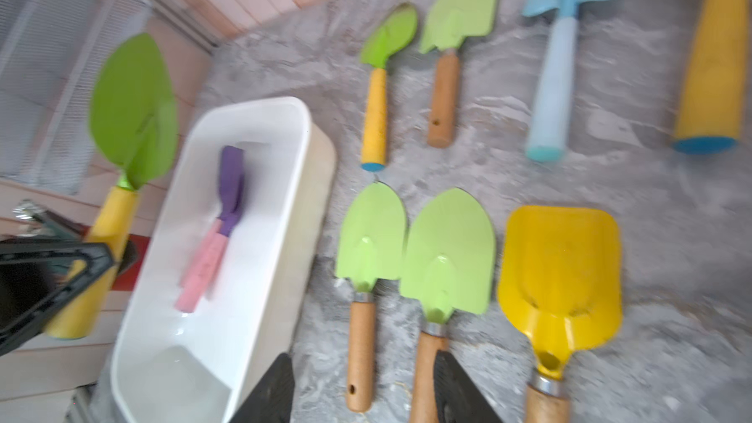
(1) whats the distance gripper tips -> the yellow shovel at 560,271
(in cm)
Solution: 15.1 centimetres
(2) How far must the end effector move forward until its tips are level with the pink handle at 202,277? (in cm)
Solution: 23.1 centimetres
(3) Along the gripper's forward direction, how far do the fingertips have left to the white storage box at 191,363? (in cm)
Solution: 18.6 centimetres
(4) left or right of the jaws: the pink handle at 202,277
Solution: Left
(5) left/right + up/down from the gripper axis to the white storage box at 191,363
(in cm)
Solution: Left 23.6 centimetres, then down 25.2 centimetres
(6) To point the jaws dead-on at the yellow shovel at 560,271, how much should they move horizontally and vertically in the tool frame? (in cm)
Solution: Right 12.4 centimetres, then down 2.7 centimetres
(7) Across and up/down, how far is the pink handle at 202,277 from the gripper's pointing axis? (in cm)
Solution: Left 21.9 centimetres, then down 15.5 centimetres
